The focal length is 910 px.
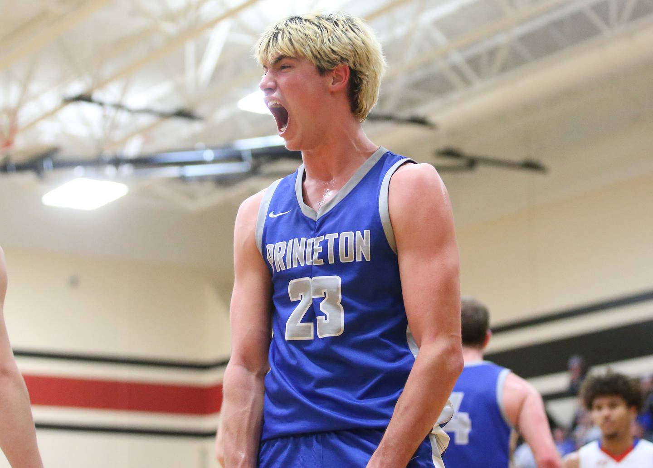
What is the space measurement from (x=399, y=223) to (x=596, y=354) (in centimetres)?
1239

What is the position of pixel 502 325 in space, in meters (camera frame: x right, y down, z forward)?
(2.94, 1.53, 15.18)

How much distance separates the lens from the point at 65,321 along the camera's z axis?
17.0 metres

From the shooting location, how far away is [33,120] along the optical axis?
13.1 metres

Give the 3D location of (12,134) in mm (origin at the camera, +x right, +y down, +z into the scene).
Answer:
(-4506, -1424, 13070)

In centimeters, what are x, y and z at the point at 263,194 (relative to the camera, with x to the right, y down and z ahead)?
(-18, -11, 259)

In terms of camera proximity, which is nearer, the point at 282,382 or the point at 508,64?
the point at 282,382

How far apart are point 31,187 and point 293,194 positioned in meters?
13.7

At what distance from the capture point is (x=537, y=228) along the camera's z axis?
15.0 metres

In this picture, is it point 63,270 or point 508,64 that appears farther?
point 63,270

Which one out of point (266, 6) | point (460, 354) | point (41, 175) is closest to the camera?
point (460, 354)

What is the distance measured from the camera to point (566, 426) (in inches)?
539

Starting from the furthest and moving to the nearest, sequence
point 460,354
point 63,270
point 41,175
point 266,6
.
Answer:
point 63,270
point 41,175
point 266,6
point 460,354

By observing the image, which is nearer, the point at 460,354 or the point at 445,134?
the point at 460,354

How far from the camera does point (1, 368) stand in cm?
286

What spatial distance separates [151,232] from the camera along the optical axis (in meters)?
18.2

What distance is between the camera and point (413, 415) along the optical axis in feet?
6.92

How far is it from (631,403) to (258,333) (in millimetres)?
3767

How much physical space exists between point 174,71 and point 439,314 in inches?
457

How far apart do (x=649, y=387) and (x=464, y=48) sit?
5.40m

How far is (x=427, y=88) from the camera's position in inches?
572

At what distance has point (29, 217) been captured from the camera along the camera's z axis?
16625mm

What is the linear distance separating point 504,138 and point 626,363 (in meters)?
4.38
